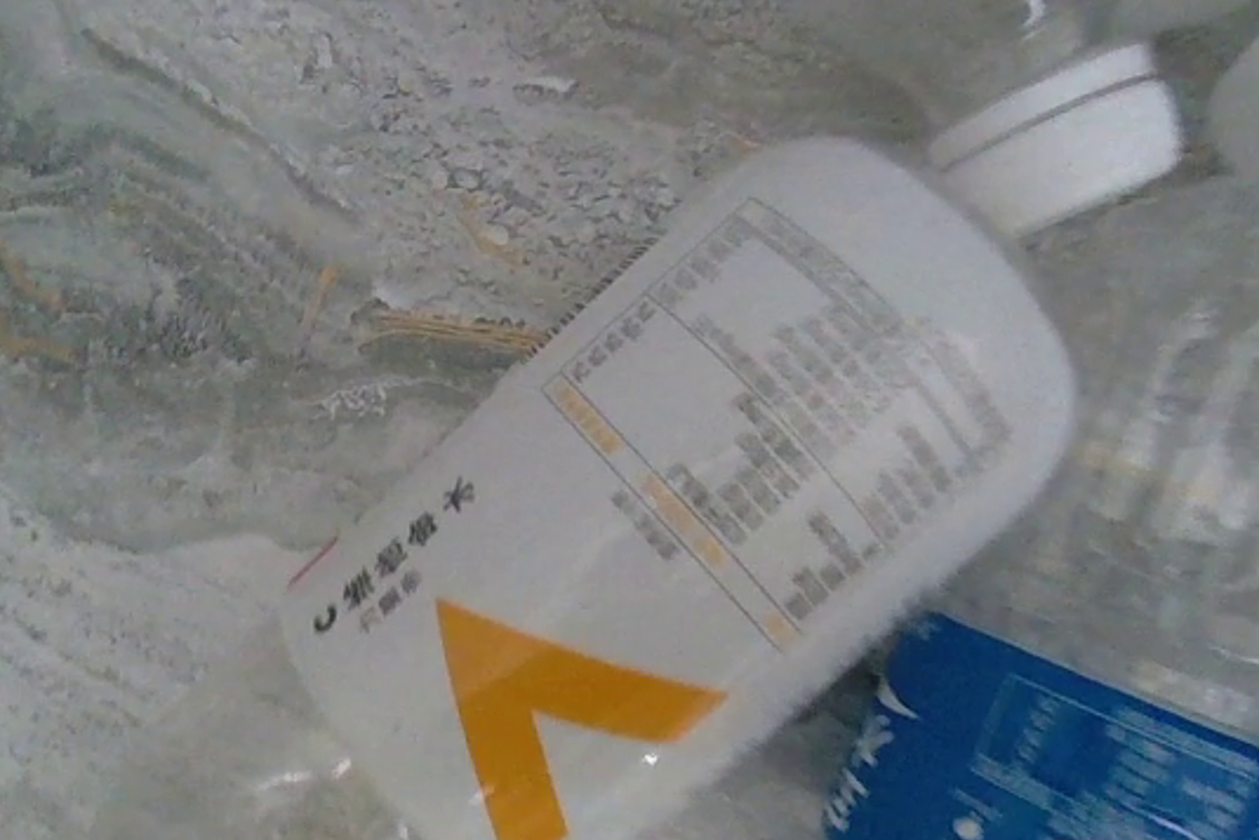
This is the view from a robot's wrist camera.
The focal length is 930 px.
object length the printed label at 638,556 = 102 millimetres
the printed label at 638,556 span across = 58 millimetres
